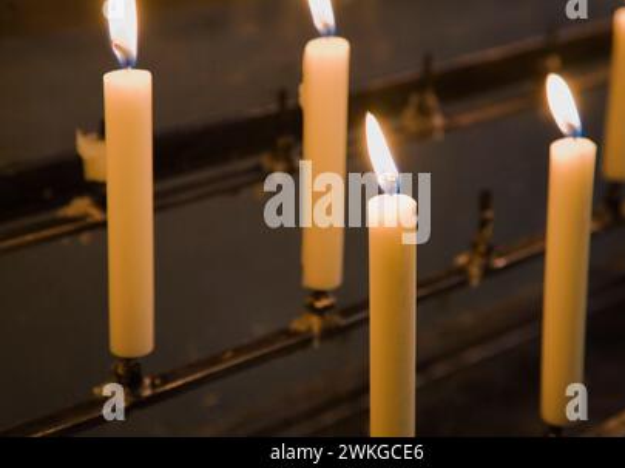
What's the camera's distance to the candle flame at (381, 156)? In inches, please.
Roughly 36.4 in

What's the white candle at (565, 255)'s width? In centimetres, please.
Roughly 1.9 cm

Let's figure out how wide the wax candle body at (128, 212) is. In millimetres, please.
Roughly 18 mm

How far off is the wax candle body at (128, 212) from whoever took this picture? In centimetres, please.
Roughly 95.6 cm

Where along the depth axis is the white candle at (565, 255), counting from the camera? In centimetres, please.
Roughly 99.1 cm

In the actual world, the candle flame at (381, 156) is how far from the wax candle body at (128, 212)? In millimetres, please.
Roughly 120 mm

